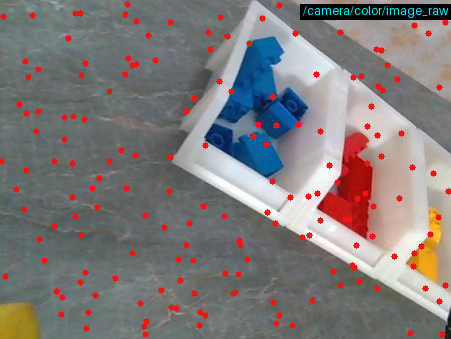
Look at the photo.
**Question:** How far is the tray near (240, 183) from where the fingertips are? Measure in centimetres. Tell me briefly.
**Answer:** My estimate: 26 cm.

